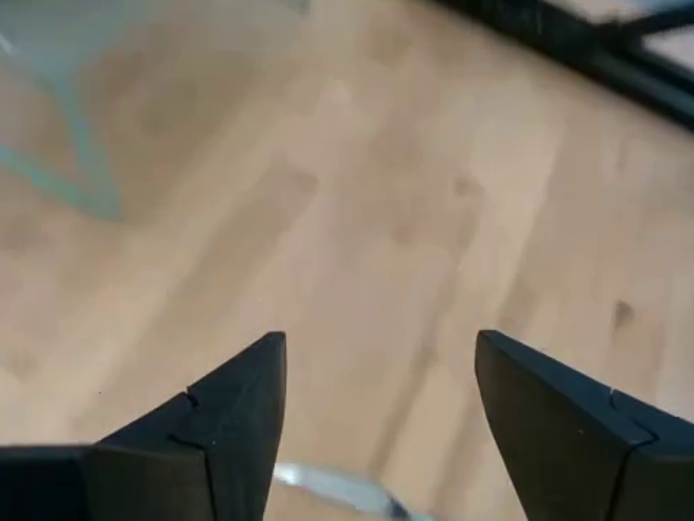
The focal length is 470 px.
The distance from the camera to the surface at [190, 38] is 450mm.
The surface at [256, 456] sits 79mm from the camera.
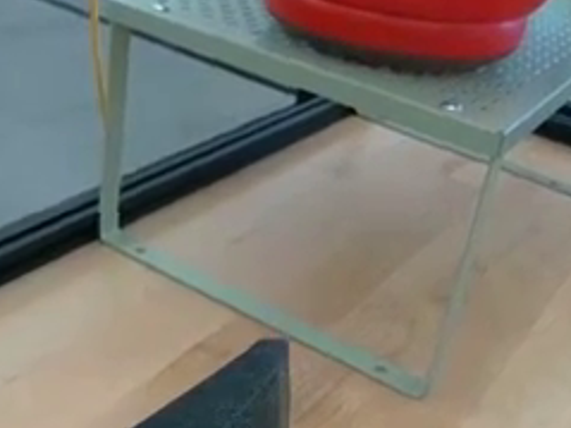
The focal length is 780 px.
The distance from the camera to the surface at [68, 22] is 3549mm.
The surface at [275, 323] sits 438mm from the camera.
